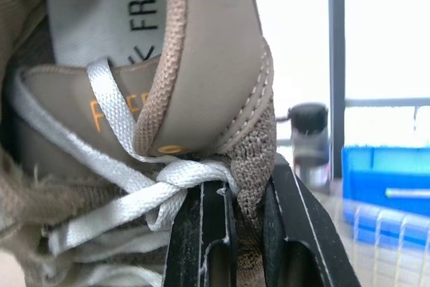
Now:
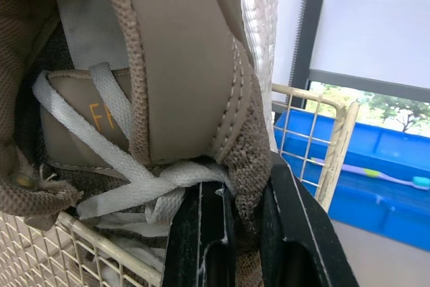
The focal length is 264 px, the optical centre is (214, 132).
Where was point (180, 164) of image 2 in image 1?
moved
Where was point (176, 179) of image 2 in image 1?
moved
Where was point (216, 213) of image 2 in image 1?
on the gripper
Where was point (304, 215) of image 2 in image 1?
on the gripper
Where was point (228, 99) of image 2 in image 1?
moved
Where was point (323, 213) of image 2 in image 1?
on the gripper
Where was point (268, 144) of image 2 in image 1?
on the gripper
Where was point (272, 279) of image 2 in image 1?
on the gripper
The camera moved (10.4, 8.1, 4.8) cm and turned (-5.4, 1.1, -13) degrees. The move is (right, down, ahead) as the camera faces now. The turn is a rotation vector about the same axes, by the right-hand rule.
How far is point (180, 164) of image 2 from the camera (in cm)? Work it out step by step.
Same point in image 1: it moved, so can't triangulate
Depth ~ 7.3 cm
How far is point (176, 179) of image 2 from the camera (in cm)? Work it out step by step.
Same point in image 1: it moved, so can't triangulate
Depth ~ 7.2 cm
